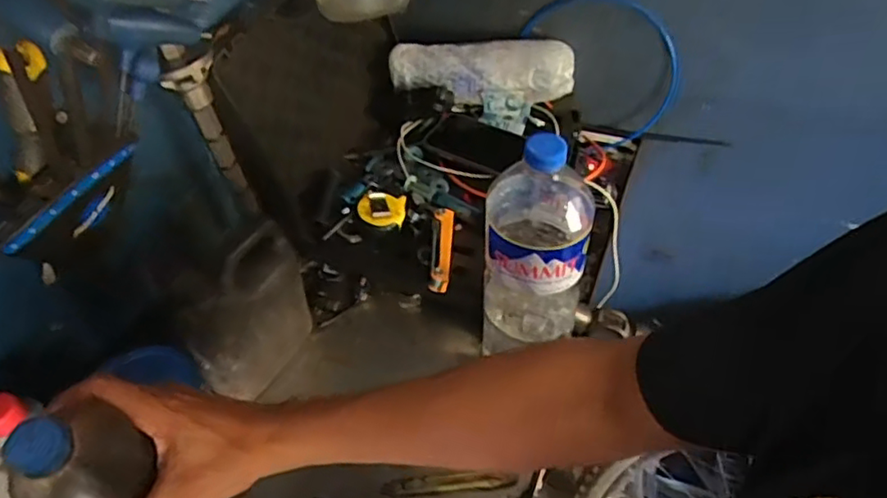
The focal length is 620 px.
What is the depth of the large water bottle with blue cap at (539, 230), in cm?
56.1
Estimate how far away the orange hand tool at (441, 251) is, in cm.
71.7
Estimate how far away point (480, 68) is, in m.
0.83
